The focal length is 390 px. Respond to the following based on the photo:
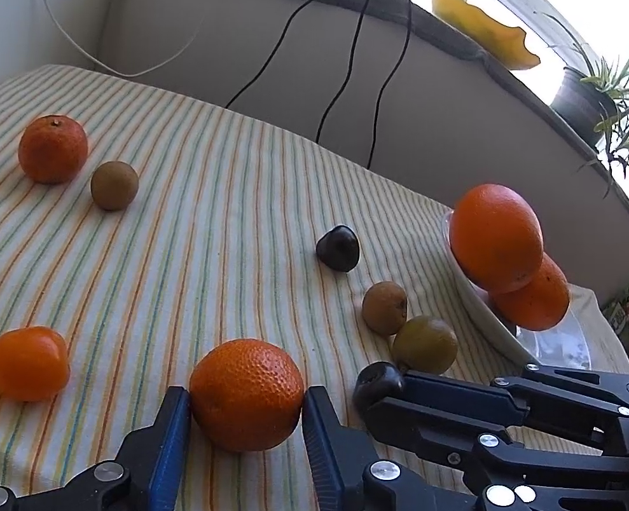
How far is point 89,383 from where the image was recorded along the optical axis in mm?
108

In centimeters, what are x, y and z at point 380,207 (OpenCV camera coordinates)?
(5.6, -4.1, 32.5)

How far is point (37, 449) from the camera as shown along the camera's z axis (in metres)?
0.08

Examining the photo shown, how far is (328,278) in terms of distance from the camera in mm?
217

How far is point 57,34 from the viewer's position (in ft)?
0.93

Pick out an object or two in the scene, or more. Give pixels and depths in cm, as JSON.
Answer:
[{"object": "striped cloth", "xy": [190, 205], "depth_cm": 20.9}, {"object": "small tangerine", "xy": [27, 361], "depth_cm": 8.7}, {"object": "brown fruit", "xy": [114, 184], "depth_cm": 16.9}]

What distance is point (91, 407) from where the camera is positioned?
0.10m

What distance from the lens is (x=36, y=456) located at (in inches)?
3.15

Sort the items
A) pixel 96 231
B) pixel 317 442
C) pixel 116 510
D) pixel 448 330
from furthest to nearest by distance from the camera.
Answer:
pixel 448 330 → pixel 96 231 → pixel 317 442 → pixel 116 510

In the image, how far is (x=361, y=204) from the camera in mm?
310

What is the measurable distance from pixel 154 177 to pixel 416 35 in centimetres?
40.0

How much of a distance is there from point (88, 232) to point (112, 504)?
0.13 meters

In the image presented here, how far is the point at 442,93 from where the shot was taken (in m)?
0.49

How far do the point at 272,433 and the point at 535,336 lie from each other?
0.907 ft

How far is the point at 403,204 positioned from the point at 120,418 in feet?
1.00

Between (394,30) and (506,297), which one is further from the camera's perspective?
(394,30)

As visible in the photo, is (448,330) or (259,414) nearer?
(259,414)

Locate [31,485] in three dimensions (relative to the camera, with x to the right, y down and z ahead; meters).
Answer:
(-0.077, 0.064, 0.073)
